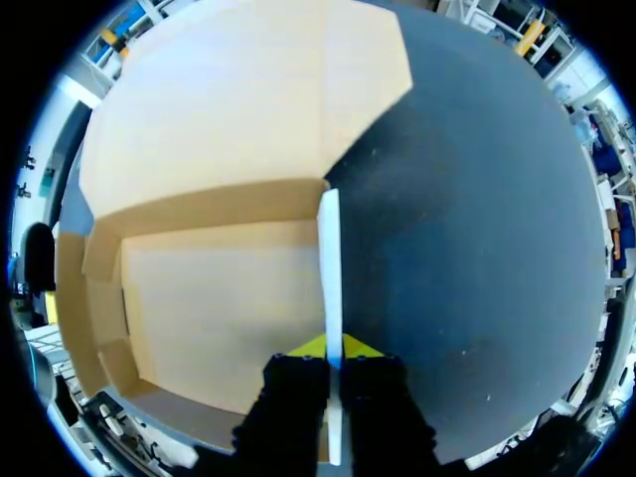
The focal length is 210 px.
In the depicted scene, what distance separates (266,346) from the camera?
11.2 centimetres

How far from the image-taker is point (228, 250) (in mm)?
115

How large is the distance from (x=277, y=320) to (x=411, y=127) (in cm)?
15.4

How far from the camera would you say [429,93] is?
0.121 meters

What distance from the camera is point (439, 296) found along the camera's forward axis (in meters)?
0.111

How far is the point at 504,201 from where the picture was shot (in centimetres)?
11.3

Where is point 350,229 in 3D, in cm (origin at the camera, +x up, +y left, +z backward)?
(1.5, -1.0, -11.6)

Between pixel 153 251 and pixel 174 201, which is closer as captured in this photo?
pixel 174 201

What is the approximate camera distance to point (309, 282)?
11.3cm

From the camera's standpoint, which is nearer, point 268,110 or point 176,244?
point 268,110

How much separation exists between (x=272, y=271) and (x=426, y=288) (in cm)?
8.9

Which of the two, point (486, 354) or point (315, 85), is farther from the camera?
point (486, 354)

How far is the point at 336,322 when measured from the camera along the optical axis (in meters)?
0.077

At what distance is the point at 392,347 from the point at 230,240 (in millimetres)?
115

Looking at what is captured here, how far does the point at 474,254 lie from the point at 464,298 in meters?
0.029

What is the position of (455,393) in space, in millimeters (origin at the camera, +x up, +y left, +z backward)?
(-99, -89, -106)

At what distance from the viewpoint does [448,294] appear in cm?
11.1
